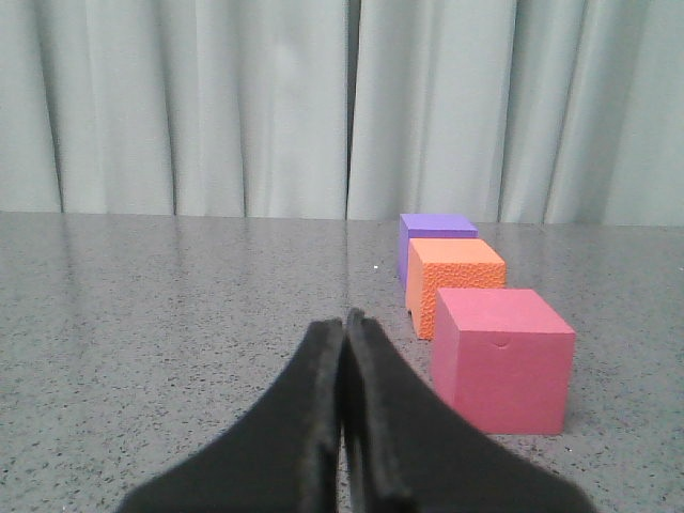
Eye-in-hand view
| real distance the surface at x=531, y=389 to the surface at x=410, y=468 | 236 mm |
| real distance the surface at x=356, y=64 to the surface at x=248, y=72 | 143 mm |
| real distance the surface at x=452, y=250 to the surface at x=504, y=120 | 359 mm |
